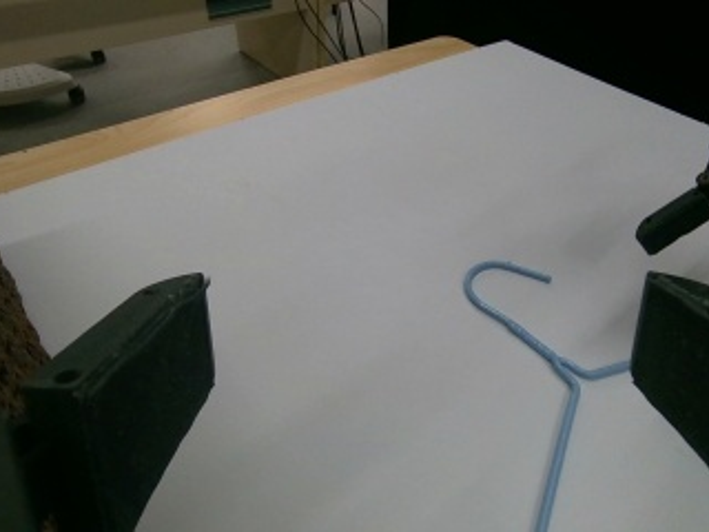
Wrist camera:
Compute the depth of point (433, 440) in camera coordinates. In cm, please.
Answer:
About 24.0 cm.
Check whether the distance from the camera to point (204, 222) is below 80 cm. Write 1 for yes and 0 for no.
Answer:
1
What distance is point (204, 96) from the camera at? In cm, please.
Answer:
About 167.5 cm.
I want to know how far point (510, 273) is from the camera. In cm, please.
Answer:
About 32.5 cm.
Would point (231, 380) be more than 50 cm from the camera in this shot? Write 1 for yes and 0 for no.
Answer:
0
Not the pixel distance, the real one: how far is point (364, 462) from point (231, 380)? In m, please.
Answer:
About 0.084 m.
